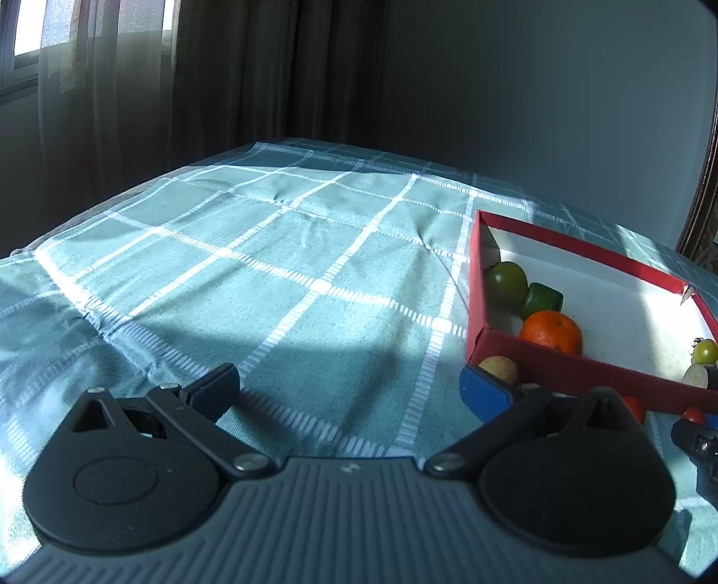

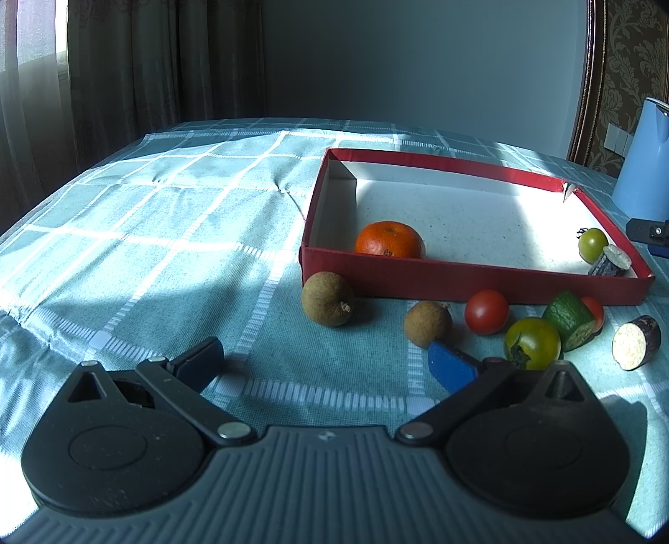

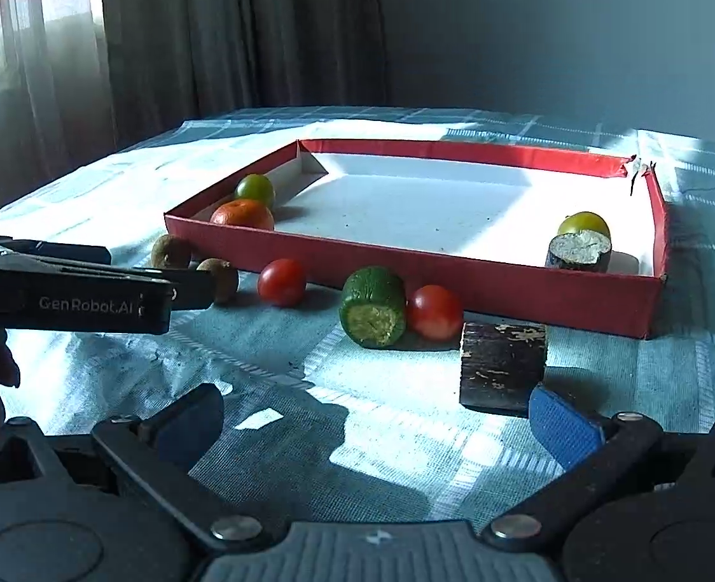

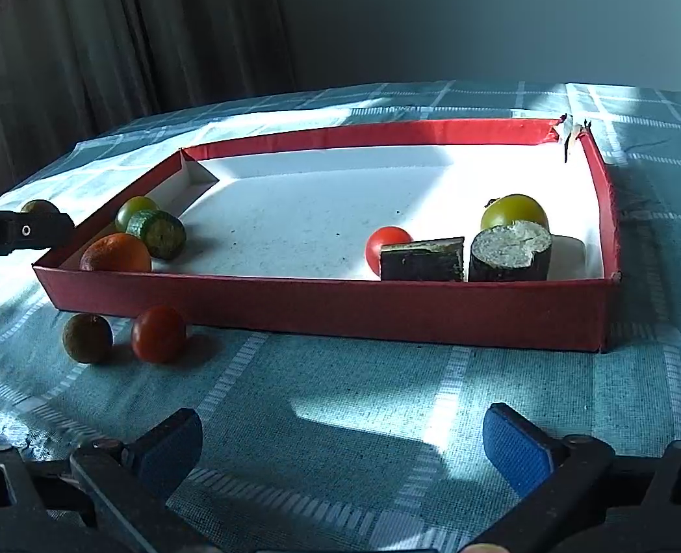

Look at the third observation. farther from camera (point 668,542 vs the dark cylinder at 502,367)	The dark cylinder at 502,367
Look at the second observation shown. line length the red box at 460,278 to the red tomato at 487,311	26 mm
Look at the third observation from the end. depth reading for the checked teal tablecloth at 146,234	241 mm
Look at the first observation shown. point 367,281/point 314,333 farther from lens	Point 367,281
